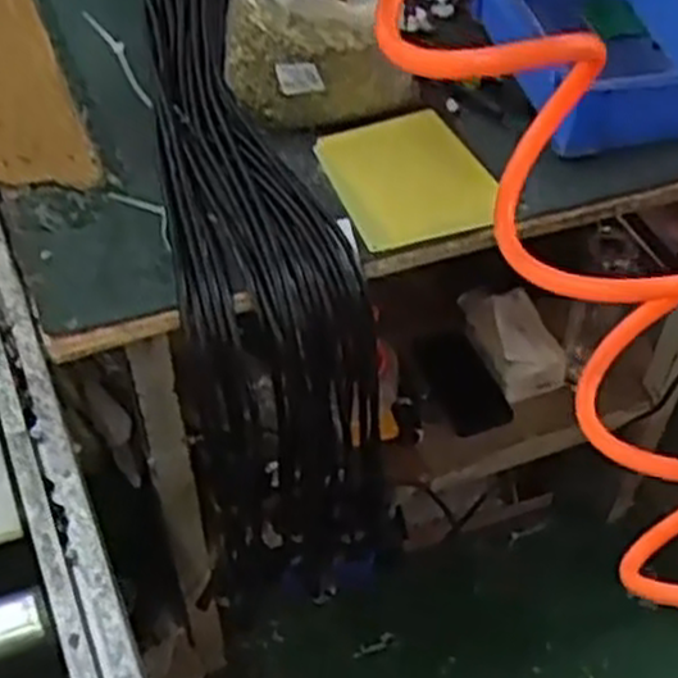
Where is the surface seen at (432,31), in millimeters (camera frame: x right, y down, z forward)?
(102, -322, 1105)

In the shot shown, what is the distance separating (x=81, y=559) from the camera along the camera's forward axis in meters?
0.68

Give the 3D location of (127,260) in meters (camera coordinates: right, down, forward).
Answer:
(-0.172, -0.062, 0.871)

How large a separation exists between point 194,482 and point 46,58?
0.43 metres

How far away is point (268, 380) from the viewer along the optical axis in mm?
1034

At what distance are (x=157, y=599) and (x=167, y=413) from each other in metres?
0.36

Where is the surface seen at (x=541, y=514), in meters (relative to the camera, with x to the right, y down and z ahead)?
(0.313, 0.271, 1.511)

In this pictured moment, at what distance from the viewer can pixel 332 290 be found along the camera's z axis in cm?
88.6

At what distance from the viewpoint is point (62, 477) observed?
722mm

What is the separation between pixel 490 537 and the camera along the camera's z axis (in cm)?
149.7

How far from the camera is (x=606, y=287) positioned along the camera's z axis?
356 millimetres

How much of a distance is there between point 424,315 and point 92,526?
680mm

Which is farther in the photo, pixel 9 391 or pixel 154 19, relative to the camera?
pixel 154 19

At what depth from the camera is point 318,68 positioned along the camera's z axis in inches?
36.07

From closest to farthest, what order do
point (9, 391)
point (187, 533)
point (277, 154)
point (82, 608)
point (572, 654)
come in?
1. point (82, 608)
2. point (9, 391)
3. point (277, 154)
4. point (187, 533)
5. point (572, 654)

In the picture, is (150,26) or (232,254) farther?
(150,26)

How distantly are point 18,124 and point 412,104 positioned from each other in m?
0.36

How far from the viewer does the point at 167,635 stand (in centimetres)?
124.2

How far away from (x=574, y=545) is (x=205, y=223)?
0.88m

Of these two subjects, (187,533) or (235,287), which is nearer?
(235,287)

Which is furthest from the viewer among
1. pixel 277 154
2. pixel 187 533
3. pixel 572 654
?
pixel 572 654

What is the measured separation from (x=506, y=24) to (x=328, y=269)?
373 mm

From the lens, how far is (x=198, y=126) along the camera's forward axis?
965 mm
